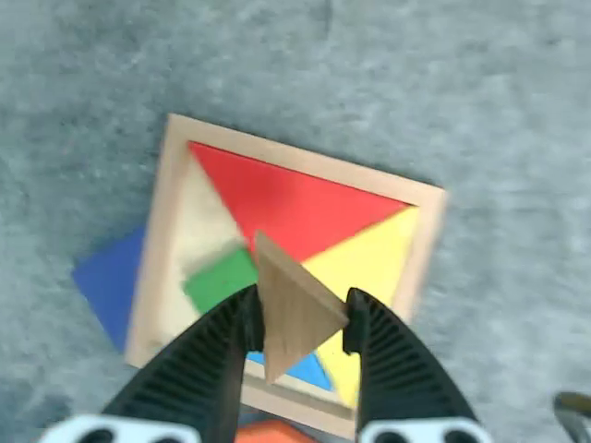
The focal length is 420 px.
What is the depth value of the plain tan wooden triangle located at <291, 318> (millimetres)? 115 mm
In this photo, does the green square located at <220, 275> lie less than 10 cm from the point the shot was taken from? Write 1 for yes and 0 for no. 0
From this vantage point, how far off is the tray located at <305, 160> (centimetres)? 17.7 cm
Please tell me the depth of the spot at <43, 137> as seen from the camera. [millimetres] 203 mm
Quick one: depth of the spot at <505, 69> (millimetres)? 167 mm
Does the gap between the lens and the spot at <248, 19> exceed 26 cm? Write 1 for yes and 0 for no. 0
